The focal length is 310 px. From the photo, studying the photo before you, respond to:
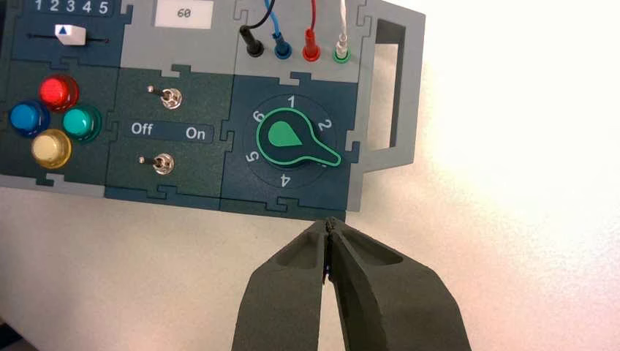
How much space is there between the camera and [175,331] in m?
0.337

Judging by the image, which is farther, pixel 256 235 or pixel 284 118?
pixel 256 235

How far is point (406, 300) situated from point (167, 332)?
1.152ft

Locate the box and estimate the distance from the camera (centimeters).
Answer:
(168, 197), 25.2 centimeters

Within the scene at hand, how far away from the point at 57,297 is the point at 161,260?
0.428 feet

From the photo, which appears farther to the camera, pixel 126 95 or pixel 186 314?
pixel 186 314

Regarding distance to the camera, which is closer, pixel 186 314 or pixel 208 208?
pixel 208 208

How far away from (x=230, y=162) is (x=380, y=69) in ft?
0.636

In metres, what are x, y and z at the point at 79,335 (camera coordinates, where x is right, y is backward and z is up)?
(-0.258, -0.346, -0.182)

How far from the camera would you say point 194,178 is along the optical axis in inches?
9.88

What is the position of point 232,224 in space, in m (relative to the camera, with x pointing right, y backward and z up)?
(-0.082, -0.336, -0.055)

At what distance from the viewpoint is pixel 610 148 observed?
0.306 m

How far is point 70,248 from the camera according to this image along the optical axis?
0.348 meters

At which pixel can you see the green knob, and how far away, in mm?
(283, 138), 225 mm

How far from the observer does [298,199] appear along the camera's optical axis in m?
0.244

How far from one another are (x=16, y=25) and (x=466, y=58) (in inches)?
16.67

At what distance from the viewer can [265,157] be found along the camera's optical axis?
225 mm

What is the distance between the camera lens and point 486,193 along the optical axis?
0.319 metres

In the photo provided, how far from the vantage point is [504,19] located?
321mm
